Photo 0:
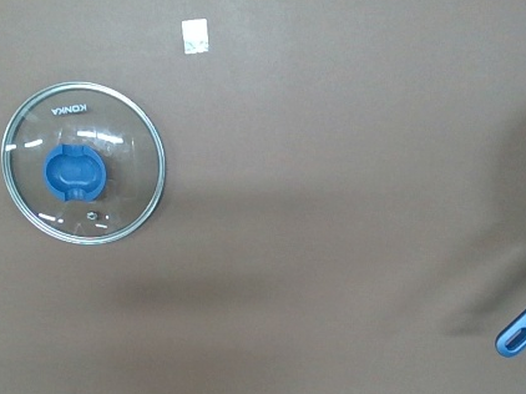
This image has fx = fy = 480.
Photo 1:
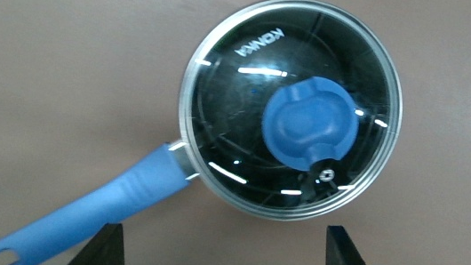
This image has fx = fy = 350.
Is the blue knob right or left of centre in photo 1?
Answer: right
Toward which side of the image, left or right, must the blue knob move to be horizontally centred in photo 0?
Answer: right
